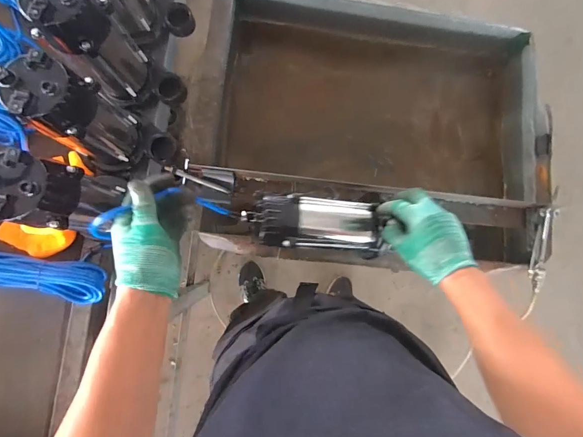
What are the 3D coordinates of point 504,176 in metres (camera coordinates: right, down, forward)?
(0.521, -0.104, 0.785)

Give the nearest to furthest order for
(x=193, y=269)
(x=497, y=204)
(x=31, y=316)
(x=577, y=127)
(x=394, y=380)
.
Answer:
(x=394, y=380) → (x=31, y=316) → (x=497, y=204) → (x=193, y=269) → (x=577, y=127)

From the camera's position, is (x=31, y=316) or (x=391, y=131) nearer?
(x=31, y=316)

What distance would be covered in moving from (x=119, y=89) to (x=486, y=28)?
82.0cm

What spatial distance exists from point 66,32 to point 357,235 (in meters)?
0.510

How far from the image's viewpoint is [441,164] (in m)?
0.837

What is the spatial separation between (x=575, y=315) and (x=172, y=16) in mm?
1994

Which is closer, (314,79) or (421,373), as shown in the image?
(421,373)

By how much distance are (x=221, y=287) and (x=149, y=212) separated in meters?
1.027

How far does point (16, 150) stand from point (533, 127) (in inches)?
36.66

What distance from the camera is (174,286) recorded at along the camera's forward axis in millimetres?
407

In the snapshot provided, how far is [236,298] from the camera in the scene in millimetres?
1379

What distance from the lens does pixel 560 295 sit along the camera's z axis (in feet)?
5.068

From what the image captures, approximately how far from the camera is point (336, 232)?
0.547 metres

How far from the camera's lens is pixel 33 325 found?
60.9 centimetres

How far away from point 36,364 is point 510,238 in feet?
3.305

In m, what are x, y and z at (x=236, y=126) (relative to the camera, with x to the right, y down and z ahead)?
(-0.136, -0.229, 0.808)

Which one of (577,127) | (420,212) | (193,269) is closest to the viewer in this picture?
(420,212)

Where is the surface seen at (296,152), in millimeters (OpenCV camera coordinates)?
(13, -172, 846)

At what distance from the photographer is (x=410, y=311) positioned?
135.1 centimetres

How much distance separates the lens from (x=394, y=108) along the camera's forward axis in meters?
0.835

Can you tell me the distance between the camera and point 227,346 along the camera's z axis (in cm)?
54.9
